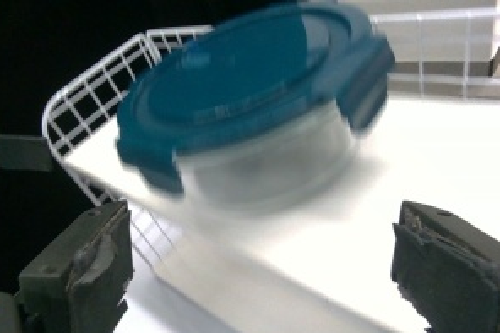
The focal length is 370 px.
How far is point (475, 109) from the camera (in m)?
0.216
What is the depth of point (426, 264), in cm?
8.5
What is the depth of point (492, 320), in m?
0.067
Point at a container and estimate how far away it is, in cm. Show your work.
Pixel: (245, 115)
Endpoints: (142, 173), (387, 44)
Apparent size = sqrt((387 - 142)^2 + (173 - 44)^2) = 277 px
Real size: about 13.2 cm
Depth = focal length * real size / apparent size = 370 * 13.2 / 277 = 17.6 cm
